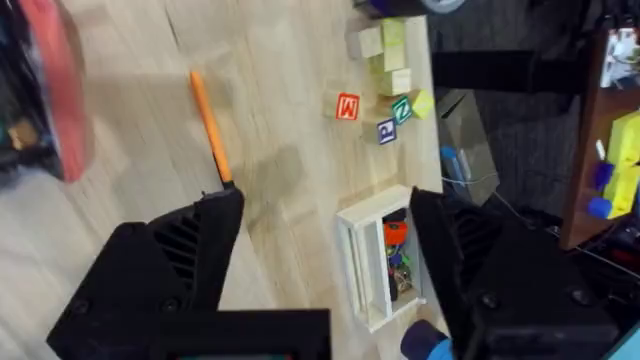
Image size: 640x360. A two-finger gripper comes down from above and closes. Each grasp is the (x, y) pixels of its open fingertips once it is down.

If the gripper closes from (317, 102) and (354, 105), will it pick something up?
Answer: Yes

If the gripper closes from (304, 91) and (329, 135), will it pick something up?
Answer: No

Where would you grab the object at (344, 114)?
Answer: [[324, 83], [345, 127]]

